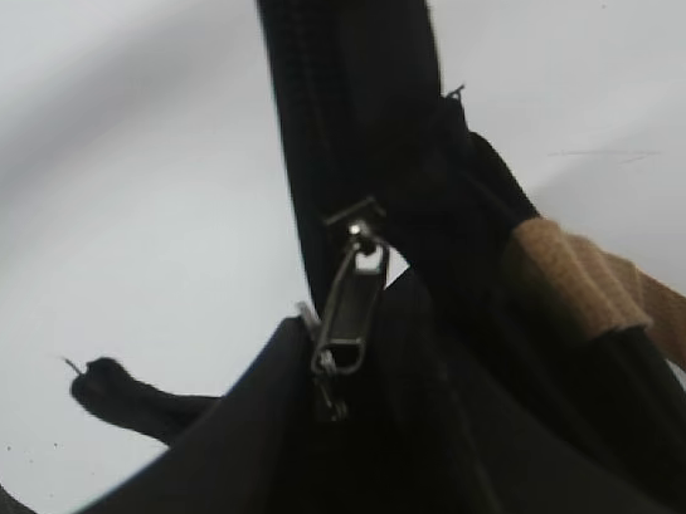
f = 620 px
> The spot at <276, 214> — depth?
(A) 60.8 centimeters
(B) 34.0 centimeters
B
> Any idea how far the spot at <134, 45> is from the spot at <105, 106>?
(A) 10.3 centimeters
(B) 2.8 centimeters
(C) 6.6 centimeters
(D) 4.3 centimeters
D
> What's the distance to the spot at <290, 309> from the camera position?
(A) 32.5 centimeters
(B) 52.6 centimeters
A
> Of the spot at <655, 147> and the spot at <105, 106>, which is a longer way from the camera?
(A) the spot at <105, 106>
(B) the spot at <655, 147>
A
